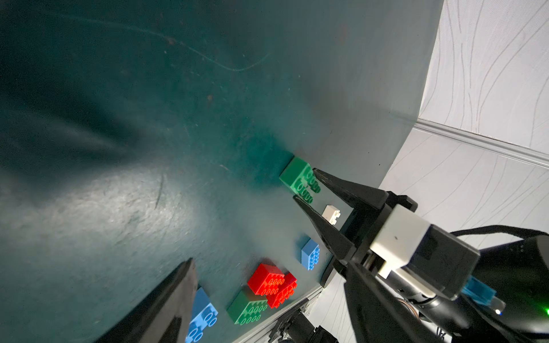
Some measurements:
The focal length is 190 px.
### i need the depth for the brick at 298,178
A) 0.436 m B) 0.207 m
B)

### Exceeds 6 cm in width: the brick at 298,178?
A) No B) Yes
A)

